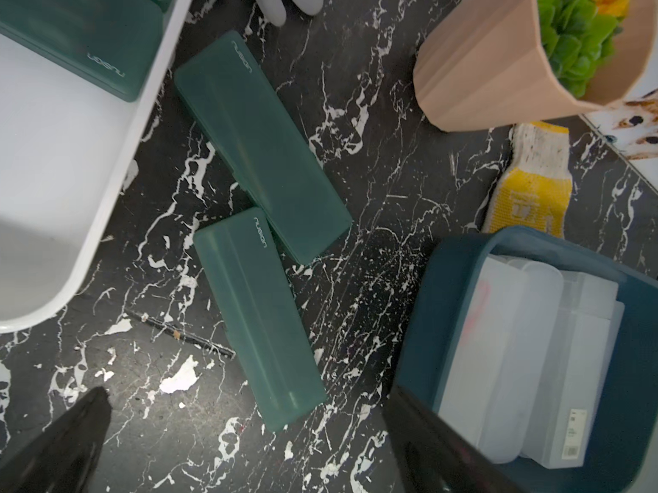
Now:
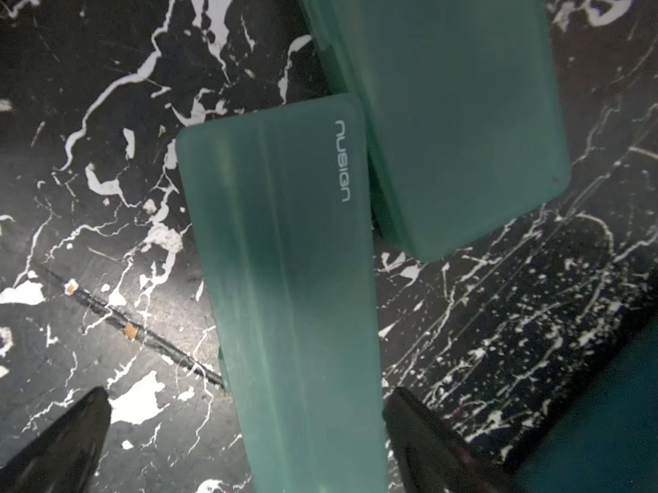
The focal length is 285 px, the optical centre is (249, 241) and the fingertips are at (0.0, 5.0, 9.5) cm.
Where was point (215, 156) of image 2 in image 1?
[208, 239]
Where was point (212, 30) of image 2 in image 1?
[197, 189]
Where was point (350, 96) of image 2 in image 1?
[257, 207]
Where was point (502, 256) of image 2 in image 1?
[348, 255]
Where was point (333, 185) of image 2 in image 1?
[258, 242]
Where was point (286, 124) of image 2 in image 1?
[235, 222]
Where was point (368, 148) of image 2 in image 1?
[269, 224]
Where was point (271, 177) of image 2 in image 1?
[233, 243]
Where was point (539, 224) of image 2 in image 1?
[360, 236]
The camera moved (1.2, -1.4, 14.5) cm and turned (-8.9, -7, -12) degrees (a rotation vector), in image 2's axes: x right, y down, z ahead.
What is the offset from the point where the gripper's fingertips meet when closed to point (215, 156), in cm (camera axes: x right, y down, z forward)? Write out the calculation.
Same point in image 1: (208, 239)
Lens distortion: small, but non-square pixels can throw off triangulation
Depth ≈ 9.7 cm
Right of the camera ≈ -1.2 cm
Down from the camera ≈ -2.7 cm
Offset = (right, down, depth) - fingertips = (-1.2, -2.7, 9.7) - (0.0, 5.0, 9.5) = (-1.2, -7.7, 0.2) cm
Between the fingers? no
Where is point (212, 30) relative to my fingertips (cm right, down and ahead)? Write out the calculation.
Same point in image 1: (197, 189)
Lens distortion: small
Corrected for the turn = (197, 189) rotated by (8.9, 7, 12) degrees = (248, 136)
Shift in y = 136 - 30 = 106 px
Pixels from centre = 136 - 241 = -105 px
Depth = (focal length · move down - pixels from centre · move ahead) / shift = (285 · (-1.4) - (-105) · 14.5) / 106 = (-399 - (-1522.5)) / 106 = 1123.5 / 106 = 10.6 cm
Right of the camera ≈ -1.4 cm
Down from the camera ≈ -7.4 cm
Offset = (right, down, depth) - fingertips = (-1.4, -7.4, 10.6) - (0.0, 5.0, 9.5) = (-1.4, -12.4, 1.1) cm
Between the fingers? no
